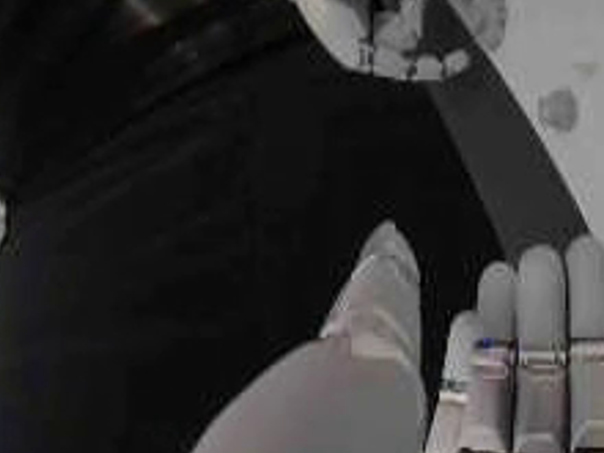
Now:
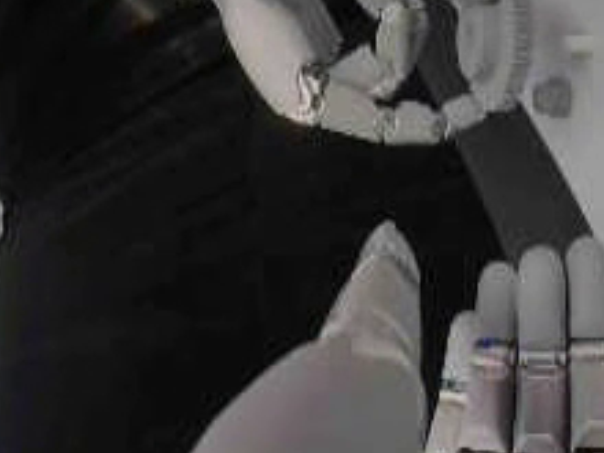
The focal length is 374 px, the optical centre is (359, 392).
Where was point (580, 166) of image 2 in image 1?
[584, 178]
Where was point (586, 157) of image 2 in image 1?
[589, 170]
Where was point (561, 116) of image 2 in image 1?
[565, 129]
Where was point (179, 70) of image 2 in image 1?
[180, 72]
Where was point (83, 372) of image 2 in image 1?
[83, 374]
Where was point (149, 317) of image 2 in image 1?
[149, 320]
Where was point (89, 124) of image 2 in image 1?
[89, 126]
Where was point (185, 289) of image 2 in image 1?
[185, 293]
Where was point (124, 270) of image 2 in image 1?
[125, 273]
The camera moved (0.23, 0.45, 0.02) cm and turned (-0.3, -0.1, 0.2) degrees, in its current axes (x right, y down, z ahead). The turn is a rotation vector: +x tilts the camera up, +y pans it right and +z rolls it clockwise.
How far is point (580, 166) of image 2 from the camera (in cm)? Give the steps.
In image 1: (584, 178)
Lens distortion: too large to triangulate
Estimated depth: about 20.5 cm
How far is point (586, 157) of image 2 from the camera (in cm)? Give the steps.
In image 1: (589, 170)
Lens distortion: too large to triangulate
Estimated depth: about 19.7 cm
